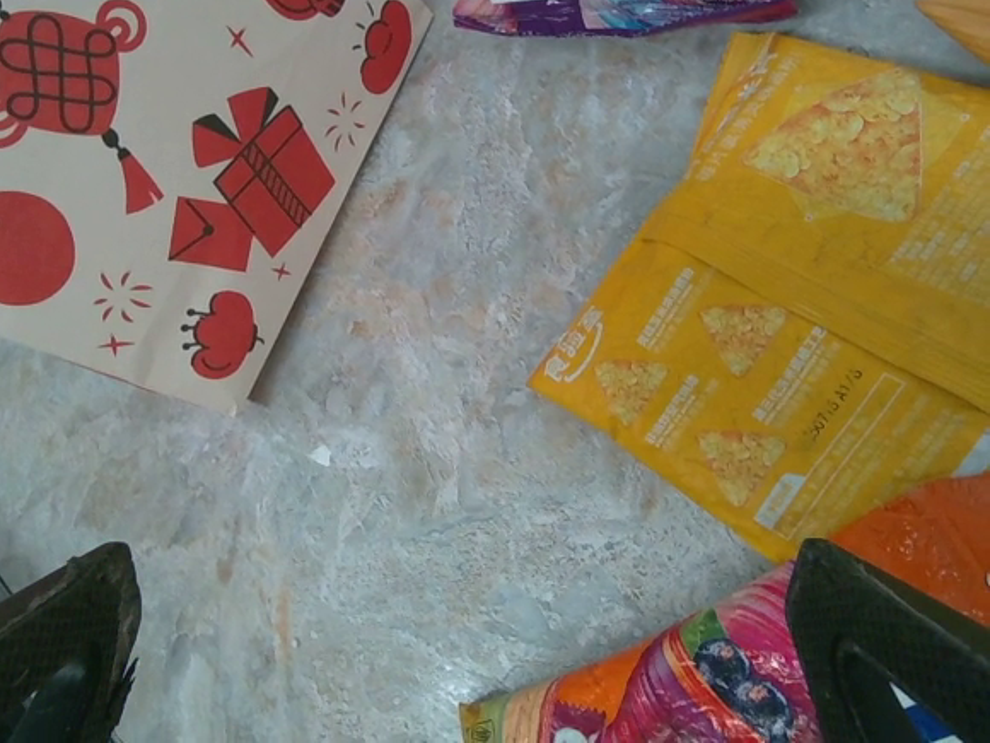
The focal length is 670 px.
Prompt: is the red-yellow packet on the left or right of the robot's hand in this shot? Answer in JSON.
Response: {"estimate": "right"}

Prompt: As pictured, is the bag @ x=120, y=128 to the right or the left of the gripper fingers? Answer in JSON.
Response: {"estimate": "left"}

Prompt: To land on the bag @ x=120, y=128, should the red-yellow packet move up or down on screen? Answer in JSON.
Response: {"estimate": "up"}

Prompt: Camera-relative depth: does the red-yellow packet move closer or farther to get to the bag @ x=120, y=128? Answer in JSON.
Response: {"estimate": "farther"}

